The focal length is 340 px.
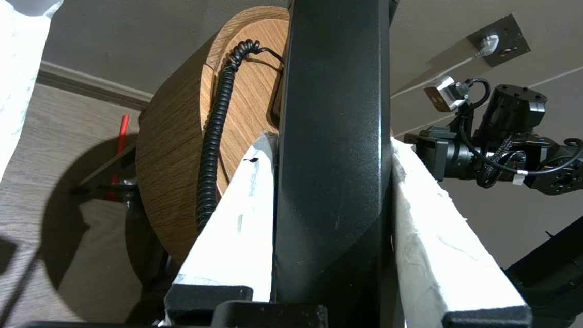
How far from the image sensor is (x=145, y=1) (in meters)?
0.55

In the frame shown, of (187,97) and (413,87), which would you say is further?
(413,87)

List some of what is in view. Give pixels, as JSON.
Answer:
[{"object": "phone handset", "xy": [336, 143]}]

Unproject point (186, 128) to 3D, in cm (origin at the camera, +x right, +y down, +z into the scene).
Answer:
(-10.2, -3.5, 33.6)

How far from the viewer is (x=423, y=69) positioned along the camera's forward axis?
82.3cm

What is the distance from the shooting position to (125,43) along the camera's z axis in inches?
25.55

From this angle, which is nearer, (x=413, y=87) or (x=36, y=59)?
(x=36, y=59)

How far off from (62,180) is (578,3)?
1.10 metres

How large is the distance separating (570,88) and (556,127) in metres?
0.10

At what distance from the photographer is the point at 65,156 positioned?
746mm

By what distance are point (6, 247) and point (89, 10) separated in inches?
18.44

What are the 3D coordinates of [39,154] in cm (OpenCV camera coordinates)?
(-52.6, -1.9, 71.2)

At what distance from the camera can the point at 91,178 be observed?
70.7 centimetres

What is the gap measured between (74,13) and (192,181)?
1.463 feet

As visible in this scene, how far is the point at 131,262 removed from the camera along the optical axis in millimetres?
790

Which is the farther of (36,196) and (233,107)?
(36,196)

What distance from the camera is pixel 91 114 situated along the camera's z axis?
0.80 m

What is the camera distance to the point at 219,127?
0.33m
